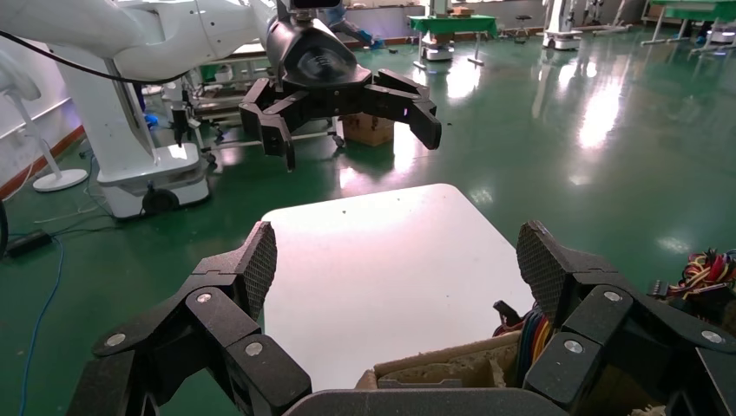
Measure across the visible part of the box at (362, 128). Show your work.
Actual span ≈ 41.9 cm
Opposite edges: (342, 123), (393, 136)
Apparent span = √((393 - 342)² + (136 - 123)²) = 53 px
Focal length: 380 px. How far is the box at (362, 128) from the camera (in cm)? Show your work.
Depth = focal length × actual span / apparent span = 380 × 41.9 / 53 = 300.4 cm
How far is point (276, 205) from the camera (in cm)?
230.7
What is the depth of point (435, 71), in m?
5.035
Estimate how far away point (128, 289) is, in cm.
172.7
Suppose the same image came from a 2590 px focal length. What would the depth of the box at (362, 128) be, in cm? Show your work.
Depth = focal length × actual span / apparent span = 2590 × 41.9 / 53 = 2047.6 cm
